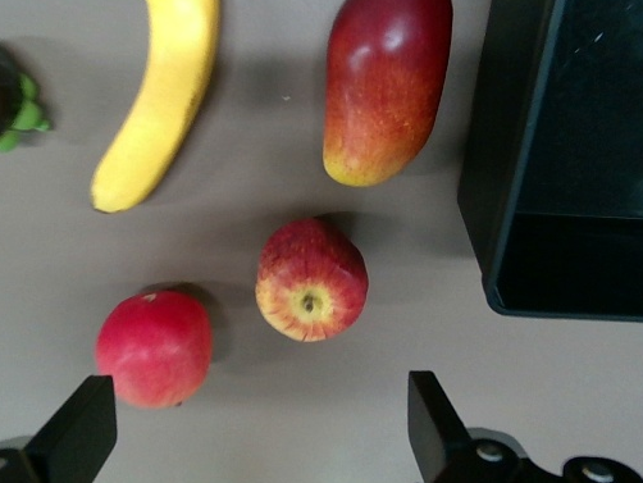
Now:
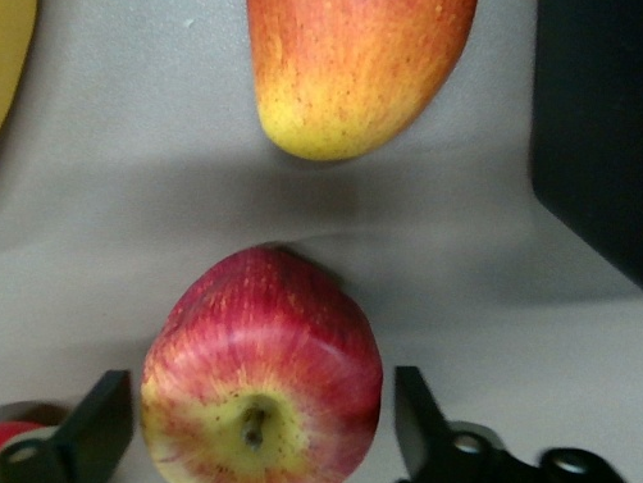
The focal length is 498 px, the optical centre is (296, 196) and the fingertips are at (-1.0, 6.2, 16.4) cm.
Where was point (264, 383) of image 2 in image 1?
[317, 285]
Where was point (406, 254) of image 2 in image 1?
[385, 225]
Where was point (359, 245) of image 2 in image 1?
[362, 218]
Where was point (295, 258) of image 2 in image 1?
[330, 224]
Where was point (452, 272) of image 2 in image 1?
[408, 236]
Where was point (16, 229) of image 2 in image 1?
[181, 192]
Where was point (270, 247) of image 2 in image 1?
[317, 217]
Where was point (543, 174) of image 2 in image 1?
[461, 198]
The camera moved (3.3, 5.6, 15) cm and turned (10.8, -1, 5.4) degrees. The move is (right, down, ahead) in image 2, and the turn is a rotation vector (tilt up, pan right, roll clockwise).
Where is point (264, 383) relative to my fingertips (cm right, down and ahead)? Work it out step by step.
In image 1: (317, 285)
Lens distortion: small
Without the rotation = (317, 285) rotated by (-10.8, 1, -5.4) degrees = (340, 384)
Parallax in x = 340 − 264 = 76 px
Pixels from centre = 340 − 296 = 44 px
Depth = (focal length × move right − pixels from centre × move ahead) / parallax = (498 × 3.3 − 44 × 15) / 76 = (1643.4 − 660) / 76 = 983.4 / 76 = 12.9 cm
Right of the camera = (x − centre x) × depth / focal length = (264 − 296) × 12.9 / 498 = -0.8 cm
Down from the camera = (y − centre y) × depth / focal length = (383 − 196) × 12.9 / 498 = 4.8 cm
Offset = (right, down, depth) − fingertips = (-0.8, 4.8, 12.9) − (-1.0, 6.2, 16.4) = (0.2, -1.4, -3.5) cm
Between the fingers? maybe
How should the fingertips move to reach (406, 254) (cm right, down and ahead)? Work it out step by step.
In image 1: (385, 225)
Lens distortion: small
Without the rotation = (385, 225) rotated by (-10.8, 1, -5.4) degrees = (404, 312)
Parallax in y = 312 − 254 = 58 px
Pixels from centre = 312 − 196 = 116 px
Depth = (focal length × move down − pixels from centre × move ahead) / parallax = (498 × 5.6 − 116 × 15) / 58 = (2788.8 − 1740) / 58 = 1048.8 / 58 = 18.1 cm
Right of the camera = (x − centre x) × depth / focal length = (406 − 296) × 18.1 / 498 = 4.0 cm
Down from the camera = (y − centre y) × depth / focal length = (254 − 196) × 18.1 / 498 = 2.1 cm
Offset = (right, down, depth) − fingertips = (4.0, 2.1, 18.1) − (-1.0, 6.2, 16.4) = (5.0, -4.1, 1.7) cm
Between the fingers? no
